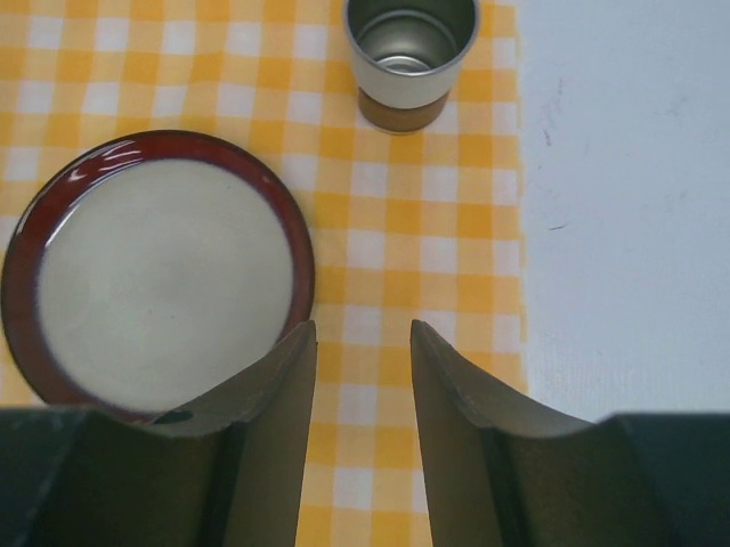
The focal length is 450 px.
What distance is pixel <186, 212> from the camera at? 30.5 centimeters
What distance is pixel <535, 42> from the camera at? 33.5 centimeters
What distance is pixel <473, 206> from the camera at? 31.3 centimeters
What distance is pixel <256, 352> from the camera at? 29.1 centimeters
